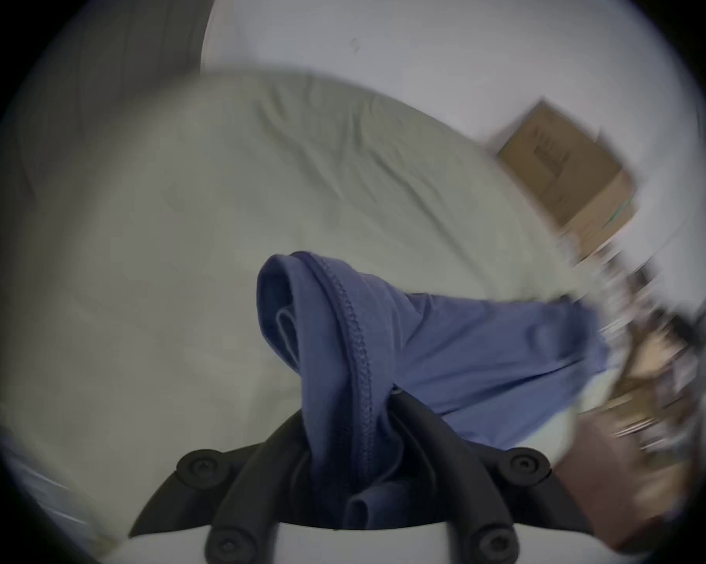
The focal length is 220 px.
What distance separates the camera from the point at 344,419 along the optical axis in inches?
2.68

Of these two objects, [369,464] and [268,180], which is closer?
[369,464]

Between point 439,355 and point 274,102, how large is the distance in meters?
0.518

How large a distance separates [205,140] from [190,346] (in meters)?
0.274

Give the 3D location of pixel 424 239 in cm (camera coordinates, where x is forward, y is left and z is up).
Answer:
(24.5, -8.2, 5.0)

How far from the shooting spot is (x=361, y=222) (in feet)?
0.732

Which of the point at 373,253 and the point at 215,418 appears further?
the point at 373,253

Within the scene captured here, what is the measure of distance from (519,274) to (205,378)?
1.361 feet

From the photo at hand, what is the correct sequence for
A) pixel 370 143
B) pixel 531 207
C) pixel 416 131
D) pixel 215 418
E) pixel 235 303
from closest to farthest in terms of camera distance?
pixel 215 418 < pixel 235 303 < pixel 370 143 < pixel 416 131 < pixel 531 207

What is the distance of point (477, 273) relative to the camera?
0.248 m

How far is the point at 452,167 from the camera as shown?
45.0 cm

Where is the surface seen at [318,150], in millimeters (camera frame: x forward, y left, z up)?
(275, 50, 187)

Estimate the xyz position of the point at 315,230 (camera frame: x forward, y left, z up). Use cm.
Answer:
(19.9, 3.5, 4.7)

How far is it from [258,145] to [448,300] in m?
0.297

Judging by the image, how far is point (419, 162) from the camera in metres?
0.376

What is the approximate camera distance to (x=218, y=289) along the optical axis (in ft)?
0.471

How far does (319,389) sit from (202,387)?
9.8 cm

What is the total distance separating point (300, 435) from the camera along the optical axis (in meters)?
0.060

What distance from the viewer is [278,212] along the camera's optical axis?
19.5cm

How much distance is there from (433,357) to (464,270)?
13.4 cm

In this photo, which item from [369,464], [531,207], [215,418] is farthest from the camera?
[531,207]

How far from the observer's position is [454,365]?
0.157 m

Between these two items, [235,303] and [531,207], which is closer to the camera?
[235,303]
